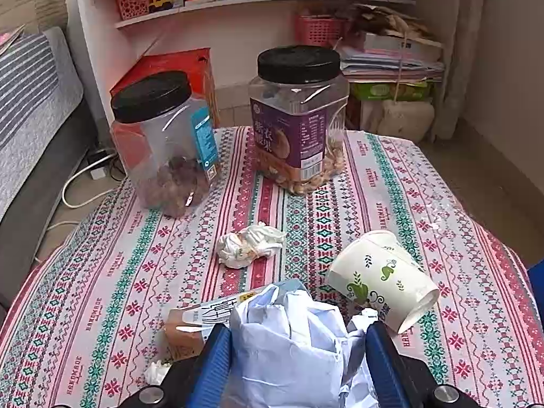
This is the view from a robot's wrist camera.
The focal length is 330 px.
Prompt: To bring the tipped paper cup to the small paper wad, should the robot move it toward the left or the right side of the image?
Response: left

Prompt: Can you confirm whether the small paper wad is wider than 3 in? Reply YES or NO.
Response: NO

